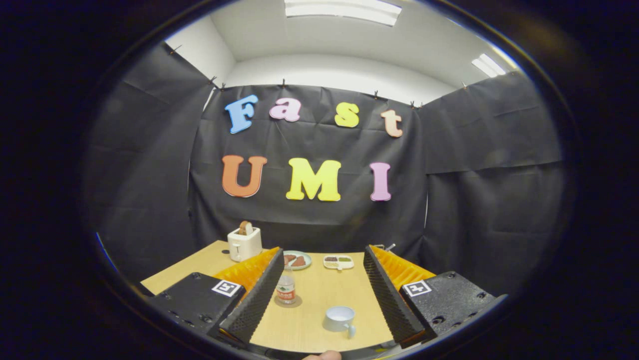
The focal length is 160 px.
The round brown coaster at pixel (298,301) appears at a camera distance of 43.1 cm.
Seen from the camera, of the white divided dish at pixel (338,262) and the wooden table at pixel (319,290) the further one is the white divided dish.
The white toaster at pixel (244,243) lies at roughly 64.8 cm from the camera.
The distance from the camera to the round plate at pixel (297,259) is 74.0 cm.
Comparing point (420,116) and point (428,249), the smaller distance from the camera belongs to point (428,249).
The direct distance between the white toaster at pixel (244,243) and the round plate at pixel (297,259) works out to 28.0 cm.
The segment joining point (443,229) and the wooden table at pixel (319,290) has a length of 100.0 cm.
